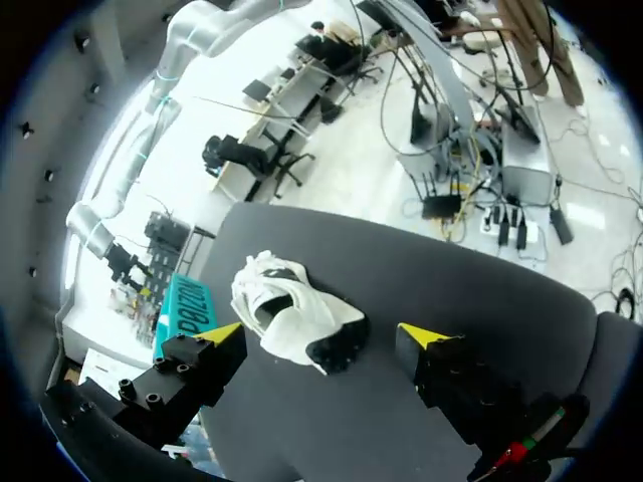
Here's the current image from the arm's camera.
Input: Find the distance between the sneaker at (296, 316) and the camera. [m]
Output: 0.19 m
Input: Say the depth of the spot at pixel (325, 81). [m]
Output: 3.37 m
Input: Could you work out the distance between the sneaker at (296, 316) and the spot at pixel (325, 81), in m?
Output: 4.67 m
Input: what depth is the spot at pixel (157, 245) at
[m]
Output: 2.20 m
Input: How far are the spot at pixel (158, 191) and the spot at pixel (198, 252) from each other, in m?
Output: 1.15 m
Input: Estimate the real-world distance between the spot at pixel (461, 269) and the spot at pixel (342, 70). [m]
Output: 3.63 m
